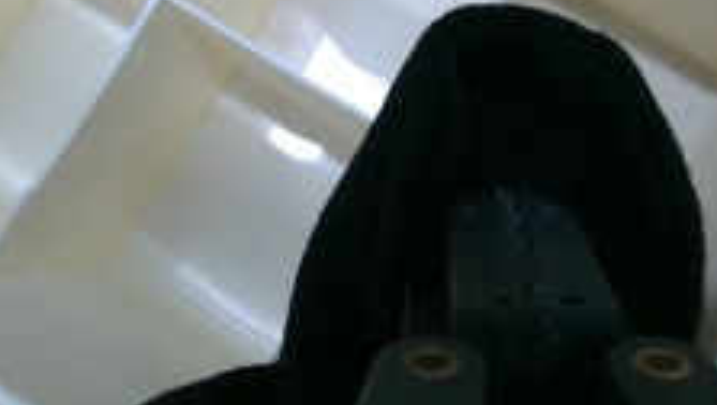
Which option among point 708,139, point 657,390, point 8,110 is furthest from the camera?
point 8,110

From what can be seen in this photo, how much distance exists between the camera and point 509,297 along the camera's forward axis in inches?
3.17

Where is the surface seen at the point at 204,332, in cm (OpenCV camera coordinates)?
(-3.7, 3.2, 17.8)

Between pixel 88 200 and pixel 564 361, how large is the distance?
4.58 inches

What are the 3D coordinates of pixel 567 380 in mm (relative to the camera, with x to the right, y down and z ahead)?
(24, 20, 77)

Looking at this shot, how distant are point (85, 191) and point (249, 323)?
0.166ft

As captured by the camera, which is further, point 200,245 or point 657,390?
point 200,245

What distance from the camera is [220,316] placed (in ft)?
0.591

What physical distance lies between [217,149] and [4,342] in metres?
0.077

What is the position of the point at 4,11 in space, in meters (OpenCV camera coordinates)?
(-0.090, -0.049, 0.190)

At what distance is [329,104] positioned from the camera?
142 mm

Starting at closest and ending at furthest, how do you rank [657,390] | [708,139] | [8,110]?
[657,390], [708,139], [8,110]

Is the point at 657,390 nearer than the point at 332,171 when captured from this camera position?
Yes

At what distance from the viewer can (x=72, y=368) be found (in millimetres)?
126

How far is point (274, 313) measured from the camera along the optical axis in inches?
7.02

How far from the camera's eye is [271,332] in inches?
7.01

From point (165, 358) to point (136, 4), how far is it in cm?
9.4

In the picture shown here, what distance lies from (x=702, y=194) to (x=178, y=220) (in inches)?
5.06

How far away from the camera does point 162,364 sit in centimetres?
15.0

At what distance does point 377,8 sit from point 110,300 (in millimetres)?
97

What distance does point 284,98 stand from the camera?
0.601 feet

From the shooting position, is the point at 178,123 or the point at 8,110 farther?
the point at 8,110

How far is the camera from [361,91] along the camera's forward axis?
0.595 feet
